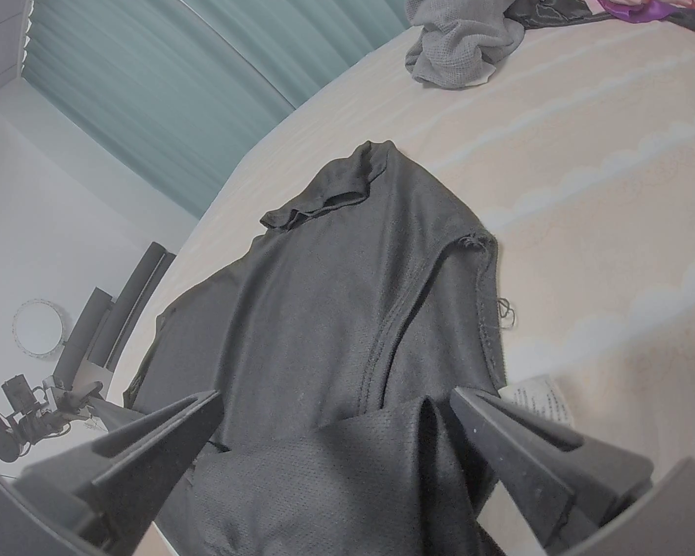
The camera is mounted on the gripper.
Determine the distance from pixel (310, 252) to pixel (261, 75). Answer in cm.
Taking depth into account, pixel (310, 252) and pixel (261, 75) are 160 centimetres apart.
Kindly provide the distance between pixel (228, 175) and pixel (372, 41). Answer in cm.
Between pixel (228, 175) and pixel (372, 41), the distance is 147 centimetres.
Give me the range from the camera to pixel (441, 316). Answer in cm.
In this image, the depth of pixel (441, 316) is roughly 12 centimetres.
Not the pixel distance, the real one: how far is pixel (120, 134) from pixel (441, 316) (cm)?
The estimated distance from pixel (441, 316) to pixel (120, 134) is 273 centimetres.
